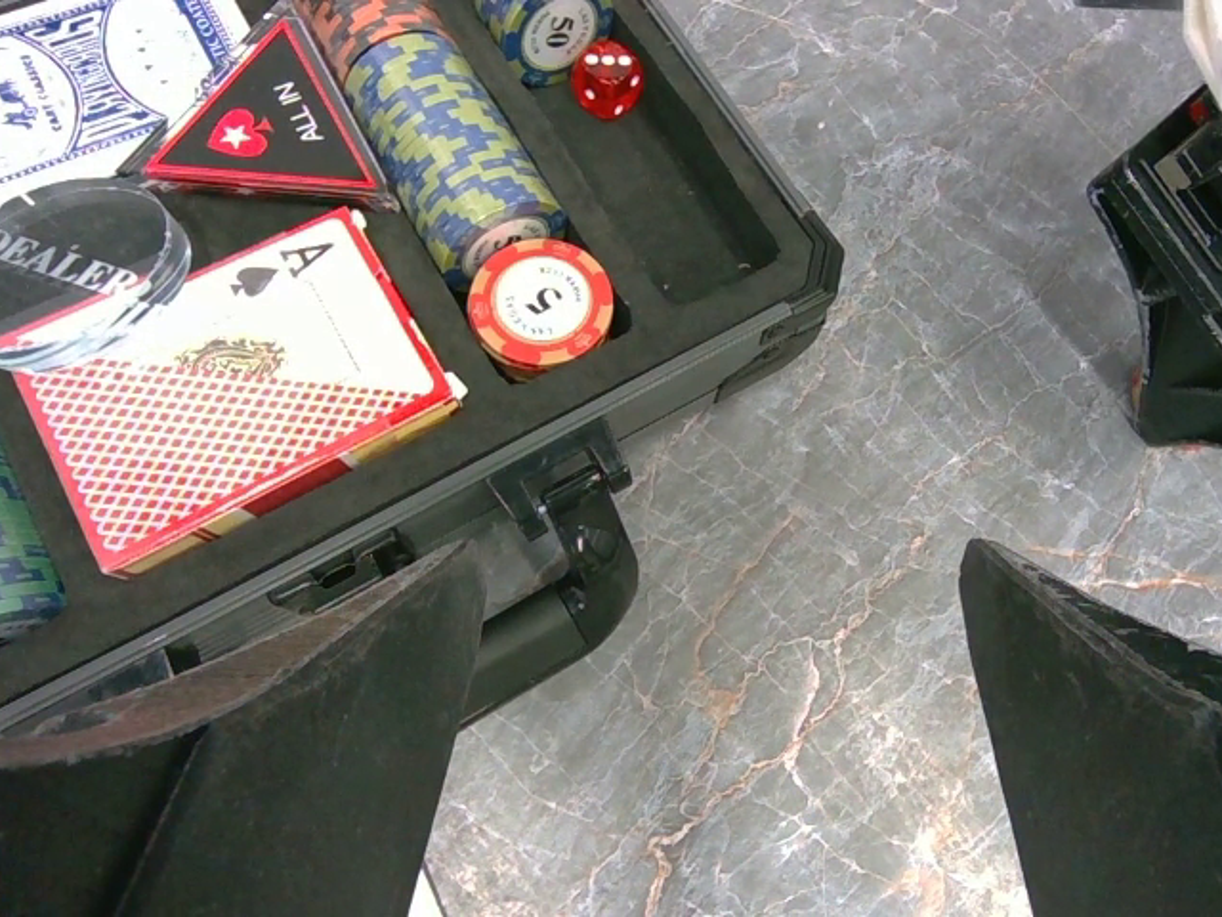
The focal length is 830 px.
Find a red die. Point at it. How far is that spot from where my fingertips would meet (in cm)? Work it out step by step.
Where the fingertips would meet: at (722, 565), depth: about 14.9 cm
Red die: at (610, 85), depth: about 26.9 cm
Forward = object depth - fingertip depth = 26.9 - 14.9 = 12.0 cm
Right of the fingertips: about -3.8 cm
Down from the fingertips: about -14.1 cm
Total distance = sqrt(forward^2 + right^2 + down^2) = sqrt(12.0^2 + (-3.8)^2 + (-14.1)^2) = 18.9 cm
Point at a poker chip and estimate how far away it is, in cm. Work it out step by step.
Pixel: (543, 287)
Edge pixels: (476, 335), (604, 271)
Apparent span = sqrt((604 - 476)^2 + (335 - 271)^2) = 143 px
Real span: about 4.0 cm
Depth = focal length * real span / apparent span = 830 * 4.0 / 143 = 23.2 cm
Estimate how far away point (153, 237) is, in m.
0.21
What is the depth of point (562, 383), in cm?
22.7
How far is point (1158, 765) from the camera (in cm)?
8.2
